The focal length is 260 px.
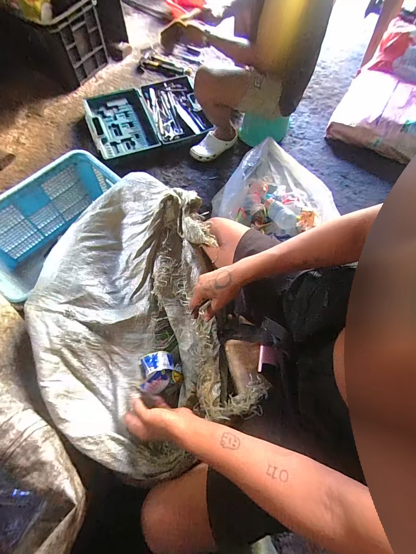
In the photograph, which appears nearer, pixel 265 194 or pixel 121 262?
pixel 121 262

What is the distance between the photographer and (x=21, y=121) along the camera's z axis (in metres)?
1.382

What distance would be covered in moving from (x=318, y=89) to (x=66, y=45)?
54.07 inches

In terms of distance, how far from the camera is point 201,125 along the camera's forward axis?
52.58 inches

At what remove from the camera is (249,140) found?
1.401 metres

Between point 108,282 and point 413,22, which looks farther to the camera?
point 413,22

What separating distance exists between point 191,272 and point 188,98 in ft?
4.037

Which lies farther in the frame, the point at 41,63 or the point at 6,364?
the point at 41,63

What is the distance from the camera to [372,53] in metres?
1.411

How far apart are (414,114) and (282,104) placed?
0.614 m

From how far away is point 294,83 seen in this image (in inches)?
44.58

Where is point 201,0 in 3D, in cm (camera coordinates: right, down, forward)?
(-4.8, -198.4, 186.6)

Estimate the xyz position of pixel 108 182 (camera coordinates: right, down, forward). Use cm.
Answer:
(-38.7, -36.7, 100.9)

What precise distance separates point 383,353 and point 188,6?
2.445 meters

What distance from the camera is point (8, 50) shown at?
4.480ft

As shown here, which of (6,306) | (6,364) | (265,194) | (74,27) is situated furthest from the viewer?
(74,27)

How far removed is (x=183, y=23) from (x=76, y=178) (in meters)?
0.714

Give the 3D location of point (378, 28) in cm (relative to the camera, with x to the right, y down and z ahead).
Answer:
(85.7, -125.4, 131.3)

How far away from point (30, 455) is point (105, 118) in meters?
1.436

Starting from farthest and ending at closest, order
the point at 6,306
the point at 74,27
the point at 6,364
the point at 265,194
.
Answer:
the point at 74,27
the point at 265,194
the point at 6,306
the point at 6,364

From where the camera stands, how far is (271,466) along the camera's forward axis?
358 millimetres

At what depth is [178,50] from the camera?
152.6cm

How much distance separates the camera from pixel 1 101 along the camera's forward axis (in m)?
1.563
